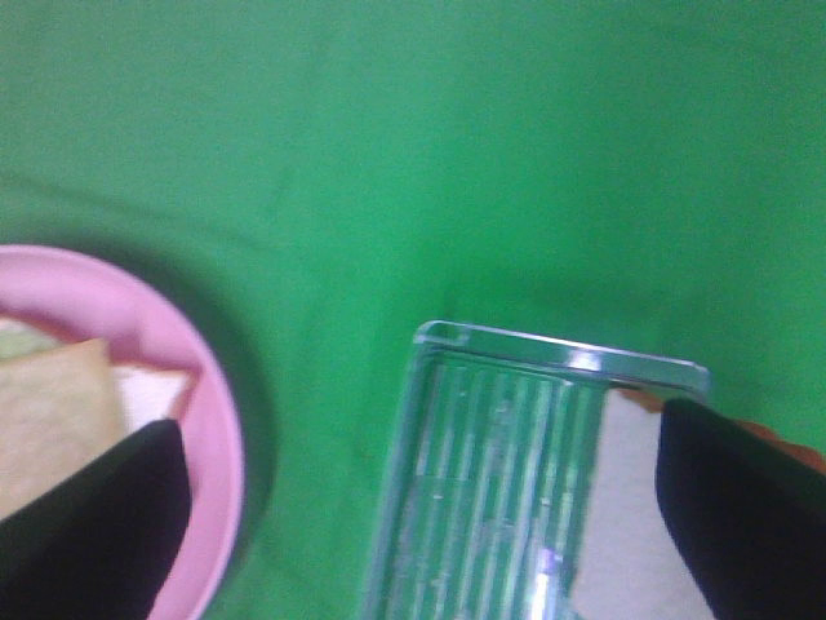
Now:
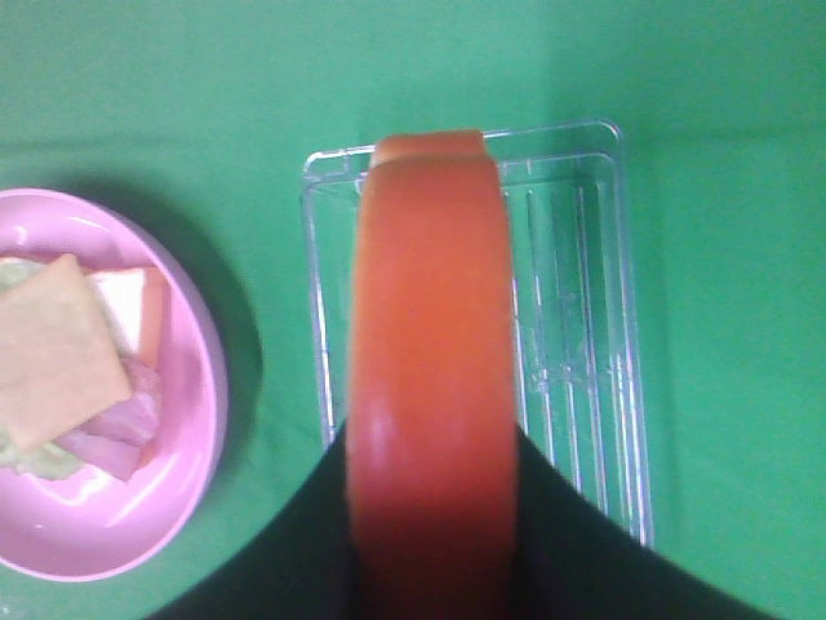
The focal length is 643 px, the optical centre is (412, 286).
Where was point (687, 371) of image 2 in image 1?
hidden
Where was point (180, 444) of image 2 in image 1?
hidden
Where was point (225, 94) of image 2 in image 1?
[319, 216]
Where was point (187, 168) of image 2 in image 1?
[253, 275]
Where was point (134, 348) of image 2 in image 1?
hidden
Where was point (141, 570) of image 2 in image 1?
out of view
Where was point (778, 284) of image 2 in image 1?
hidden
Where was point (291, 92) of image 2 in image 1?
[389, 236]
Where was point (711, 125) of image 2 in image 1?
[745, 382]
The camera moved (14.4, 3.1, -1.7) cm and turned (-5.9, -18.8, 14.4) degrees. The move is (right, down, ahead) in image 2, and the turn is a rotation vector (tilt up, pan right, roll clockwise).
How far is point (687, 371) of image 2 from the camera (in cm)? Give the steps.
Same point in image 1: hidden, so can't triangulate
Depth ≈ 28.9 cm
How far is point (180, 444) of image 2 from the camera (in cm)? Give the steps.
Same point in image 1: hidden, so can't triangulate
Depth ≈ 35.4 cm
